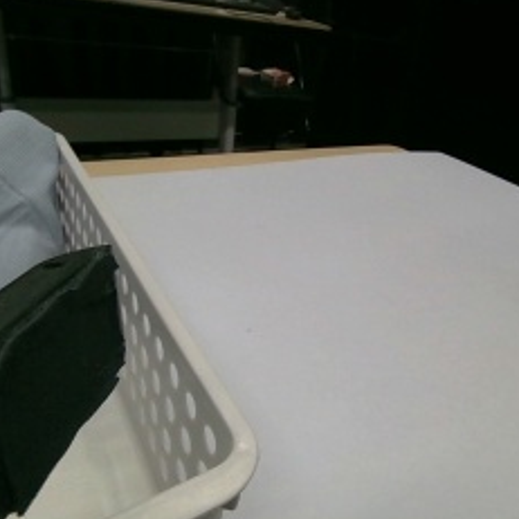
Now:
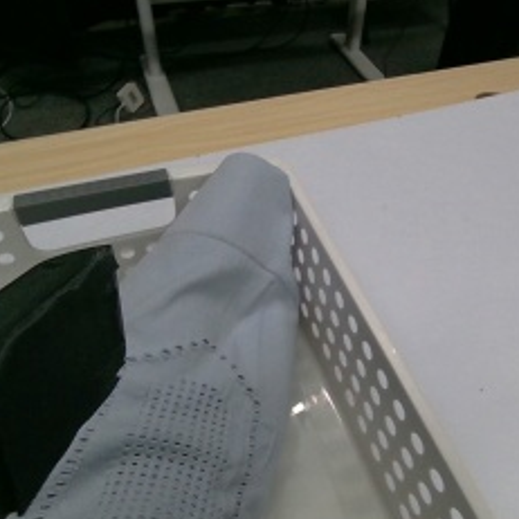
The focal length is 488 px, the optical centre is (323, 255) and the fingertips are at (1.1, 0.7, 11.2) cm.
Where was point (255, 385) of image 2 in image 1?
out of view
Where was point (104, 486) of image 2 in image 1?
out of view
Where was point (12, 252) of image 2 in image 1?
out of view
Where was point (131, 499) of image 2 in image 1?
out of view
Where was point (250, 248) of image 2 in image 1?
[0, 169]
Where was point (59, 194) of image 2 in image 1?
out of view
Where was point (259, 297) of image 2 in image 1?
[6, 214]
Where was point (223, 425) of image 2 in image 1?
out of view
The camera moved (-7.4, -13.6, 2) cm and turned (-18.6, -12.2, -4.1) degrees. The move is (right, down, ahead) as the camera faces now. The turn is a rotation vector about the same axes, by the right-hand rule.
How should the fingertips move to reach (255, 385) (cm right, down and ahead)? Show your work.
In image 1: out of view, so can't triangulate
Depth by eye ≈ 21.3 cm
Right of the camera = (x − centre x) × depth ÷ focal length = (255 − 323) × 21.3 ÷ 488 = -3.0 cm
Down from the camera = (y − centre y) × depth ÷ focal length = (385 − 255) × 21.3 ÷ 488 = 5.7 cm
From the fingertips = (right, down, depth) − fingertips = (-3.0, 5.7, 21.3) − (1.1, 0.7, 11.2) = (-4.1, 5.0, 10.1) cm
Would closing now pinch that exact spot? no
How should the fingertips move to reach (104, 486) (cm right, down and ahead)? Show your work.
In image 1: out of view, so can't triangulate
Depth by eye ≈ 16.8 cm
Right of the camera = (x − centre x) × depth ÷ focal length = (104 − 323) × 16.8 ÷ 488 = -7.5 cm
Down from the camera = (y − centre y) × depth ÷ focal length = (486 − 255) × 16.8 ÷ 488 = 8.0 cm
From the fingertips = (right, down, depth) − fingertips = (-7.5, 8.0, 16.8) − (1.1, 0.7, 11.2) = (-8.6, 7.3, 5.6) cm
Would closing now pinch that exact spot? no
